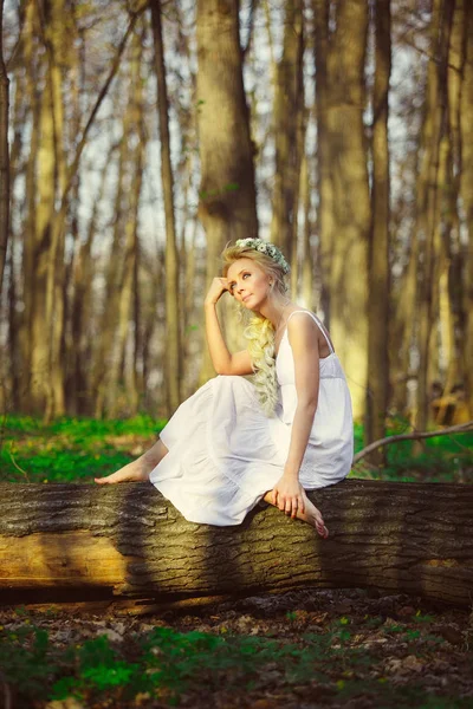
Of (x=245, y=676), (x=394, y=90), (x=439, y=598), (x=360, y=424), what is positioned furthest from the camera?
(x=394, y=90)

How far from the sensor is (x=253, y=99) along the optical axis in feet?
54.1

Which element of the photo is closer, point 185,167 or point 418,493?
point 418,493

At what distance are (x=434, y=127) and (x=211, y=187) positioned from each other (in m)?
3.12

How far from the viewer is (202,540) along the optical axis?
176 inches

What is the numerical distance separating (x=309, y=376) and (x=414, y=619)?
137cm

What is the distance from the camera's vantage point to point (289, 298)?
504cm

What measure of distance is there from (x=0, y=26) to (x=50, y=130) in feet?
36.9

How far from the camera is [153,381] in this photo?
146 ft

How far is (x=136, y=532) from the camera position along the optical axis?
14.7 ft

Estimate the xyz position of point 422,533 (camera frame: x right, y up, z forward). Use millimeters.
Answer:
(957, -921, 4480)

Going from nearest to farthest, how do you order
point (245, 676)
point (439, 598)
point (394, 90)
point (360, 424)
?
point (245, 676), point (439, 598), point (360, 424), point (394, 90)

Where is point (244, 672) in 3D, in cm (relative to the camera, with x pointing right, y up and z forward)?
(3, -131, 357)

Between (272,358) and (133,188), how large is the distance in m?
15.5

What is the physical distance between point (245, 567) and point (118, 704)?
1.35m

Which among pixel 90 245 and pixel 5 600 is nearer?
pixel 5 600

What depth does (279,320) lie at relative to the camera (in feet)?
16.1

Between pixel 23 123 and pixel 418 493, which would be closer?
pixel 418 493

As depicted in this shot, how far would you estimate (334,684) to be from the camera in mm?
3496

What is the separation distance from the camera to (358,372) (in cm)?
1334

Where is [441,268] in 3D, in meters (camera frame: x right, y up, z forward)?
(3.92, 1.64, 16.64)

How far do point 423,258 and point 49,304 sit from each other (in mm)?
6506

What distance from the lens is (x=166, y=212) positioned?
9.47 m
